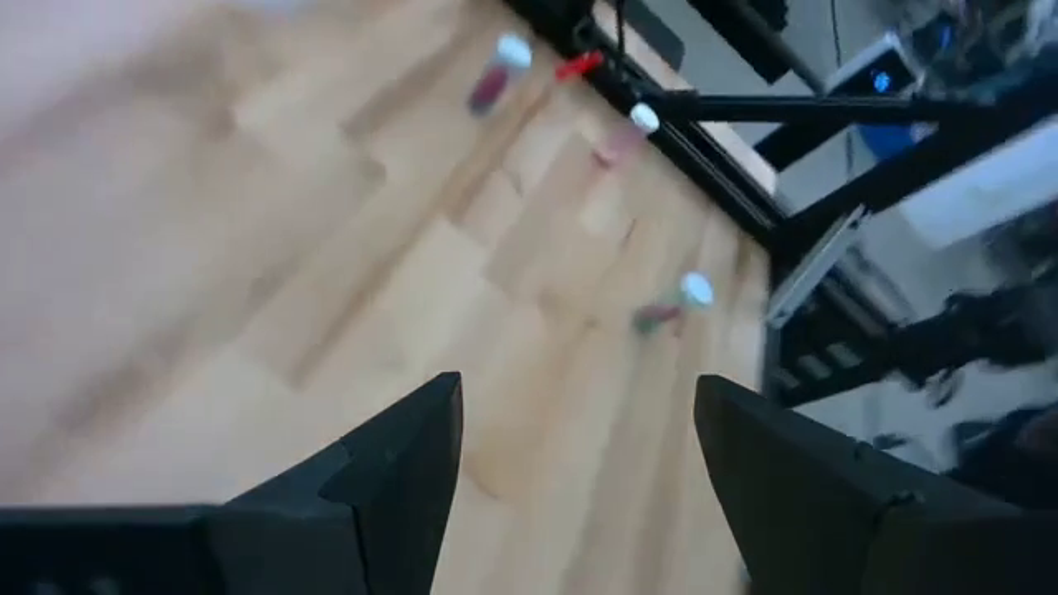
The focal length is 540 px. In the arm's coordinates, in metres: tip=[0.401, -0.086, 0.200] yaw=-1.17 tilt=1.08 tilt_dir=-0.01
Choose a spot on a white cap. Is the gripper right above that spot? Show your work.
White cap: pixel (645, 118)
Going straight down, the gripper lands at: (297, 538)
Gap right in the image: about 0.183 m
Gap up in the image: about 0.346 m
Image right, in the arm's axes = (cos(yaw), sin(yaw)) = (cos(-1.17), sin(-1.17)) = (0.390, -0.921)
Image up, in the arm's axes = (-sin(yaw), cos(yaw)) = (0.921, 0.390)
Move = gap right * image right + gap up * image up = 0.183 * (0.390, -0.921) + 0.346 * (0.921, 0.390) = (0.390, -0.034) m
New position = tip + move = (0.401, -0.086) + (0.390, -0.034) = (0.791, -0.120) m
Distance to move = sqrt(0.390^2 + (-0.034)^2) = 0.391 m
Lined up (within 0.02 m)? 0.391 >= 0.02, so no
